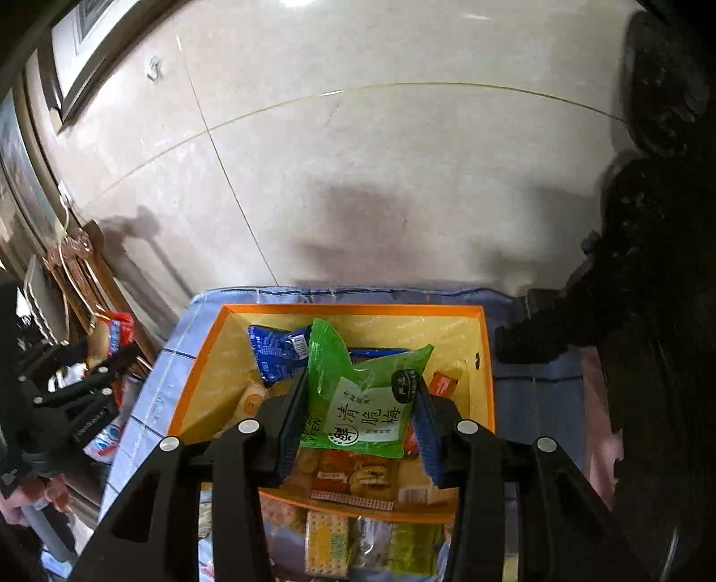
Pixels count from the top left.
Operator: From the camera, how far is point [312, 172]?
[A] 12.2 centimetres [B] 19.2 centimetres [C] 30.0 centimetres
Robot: C
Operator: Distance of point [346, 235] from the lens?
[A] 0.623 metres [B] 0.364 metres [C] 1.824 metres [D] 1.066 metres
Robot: B
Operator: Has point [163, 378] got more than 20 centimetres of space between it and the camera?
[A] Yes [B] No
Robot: A
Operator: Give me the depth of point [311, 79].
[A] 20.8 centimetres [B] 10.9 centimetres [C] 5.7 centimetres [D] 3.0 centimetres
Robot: A
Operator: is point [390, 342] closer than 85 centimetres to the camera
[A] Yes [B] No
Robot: A
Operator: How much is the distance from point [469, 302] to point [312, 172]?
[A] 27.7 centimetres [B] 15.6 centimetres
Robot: A
